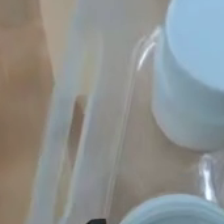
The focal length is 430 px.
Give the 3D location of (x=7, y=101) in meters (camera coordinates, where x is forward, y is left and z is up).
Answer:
(0.159, 0.038, 0.003)

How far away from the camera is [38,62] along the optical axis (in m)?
0.16

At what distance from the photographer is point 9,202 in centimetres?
15.2

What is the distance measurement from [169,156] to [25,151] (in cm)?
5.2

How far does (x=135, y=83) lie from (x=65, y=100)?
0.03 m

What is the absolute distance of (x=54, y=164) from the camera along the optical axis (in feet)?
0.50

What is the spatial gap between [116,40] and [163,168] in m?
0.05

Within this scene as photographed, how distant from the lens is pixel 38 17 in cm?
16.4

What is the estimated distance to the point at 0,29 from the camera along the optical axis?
16.6cm

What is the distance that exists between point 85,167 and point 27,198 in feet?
0.08

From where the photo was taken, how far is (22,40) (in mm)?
163

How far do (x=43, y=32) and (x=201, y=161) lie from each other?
0.07m

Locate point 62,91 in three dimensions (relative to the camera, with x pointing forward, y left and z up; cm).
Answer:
(15.5, 1.7, 0.7)

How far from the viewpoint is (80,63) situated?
0.514 ft

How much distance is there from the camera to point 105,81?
0.505ft

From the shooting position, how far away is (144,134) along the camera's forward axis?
0.15 metres

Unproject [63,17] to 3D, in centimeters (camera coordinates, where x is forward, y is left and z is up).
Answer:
(16.3, 1.7, 3.4)
